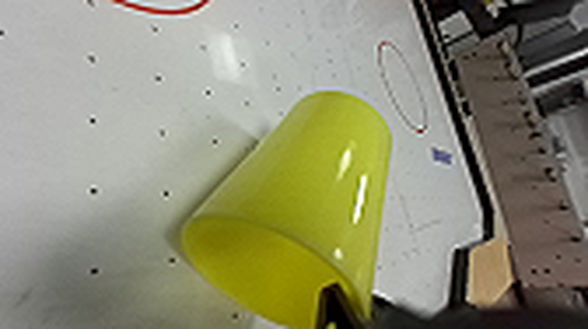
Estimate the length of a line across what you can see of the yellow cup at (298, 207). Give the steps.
Actual span ≈ 6.7 cm
Opposite edges: (209, 196), (379, 218)
Apparent span = √((379 − 209)² + (218 − 196)²) = 171 px
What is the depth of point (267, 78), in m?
0.19
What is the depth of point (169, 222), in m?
0.12
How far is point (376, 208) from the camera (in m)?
0.13
